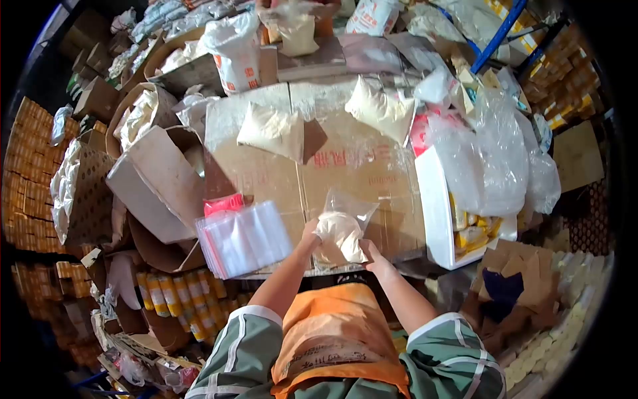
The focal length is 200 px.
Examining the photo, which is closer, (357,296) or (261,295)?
(261,295)

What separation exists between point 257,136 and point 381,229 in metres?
0.629

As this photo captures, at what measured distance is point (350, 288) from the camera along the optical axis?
635 mm

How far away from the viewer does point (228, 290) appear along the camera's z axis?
110.5 centimetres

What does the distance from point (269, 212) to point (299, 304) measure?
38.4 cm

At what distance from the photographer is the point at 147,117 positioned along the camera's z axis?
1.159m

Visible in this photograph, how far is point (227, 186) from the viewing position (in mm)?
853

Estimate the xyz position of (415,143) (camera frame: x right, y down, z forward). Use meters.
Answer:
(0.454, -0.196, 0.801)

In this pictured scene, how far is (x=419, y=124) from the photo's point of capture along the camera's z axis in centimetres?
79.4

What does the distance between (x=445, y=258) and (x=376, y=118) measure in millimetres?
618

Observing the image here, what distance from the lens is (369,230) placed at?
77.9 cm

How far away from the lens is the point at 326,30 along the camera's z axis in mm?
773

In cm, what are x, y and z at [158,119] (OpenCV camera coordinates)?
(-98.9, -43.9, 98.6)

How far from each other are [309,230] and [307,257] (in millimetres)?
107

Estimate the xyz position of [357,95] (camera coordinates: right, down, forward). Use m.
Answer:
(0.198, -0.402, 0.809)

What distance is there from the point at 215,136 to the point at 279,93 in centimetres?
36.8

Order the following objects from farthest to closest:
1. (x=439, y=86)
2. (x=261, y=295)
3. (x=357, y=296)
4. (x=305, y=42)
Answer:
1. (x=305, y=42)
2. (x=439, y=86)
3. (x=357, y=296)
4. (x=261, y=295)

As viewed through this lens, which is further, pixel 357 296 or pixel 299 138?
pixel 299 138

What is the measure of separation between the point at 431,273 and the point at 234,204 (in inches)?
36.57

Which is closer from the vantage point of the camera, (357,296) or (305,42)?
(357,296)

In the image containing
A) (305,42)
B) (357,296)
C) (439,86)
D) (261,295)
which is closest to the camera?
(261,295)

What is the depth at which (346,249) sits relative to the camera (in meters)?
0.531

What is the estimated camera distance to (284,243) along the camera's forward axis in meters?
0.778
